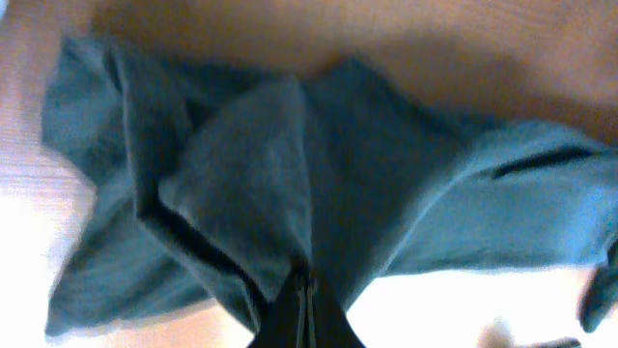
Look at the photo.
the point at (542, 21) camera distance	29.0 centimeters
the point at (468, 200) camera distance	32.3 centimeters
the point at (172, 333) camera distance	26.9 centimeters
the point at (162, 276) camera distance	22.6 centimeters
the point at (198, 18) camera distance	18.9 centimeters
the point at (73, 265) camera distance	21.1 centimeters
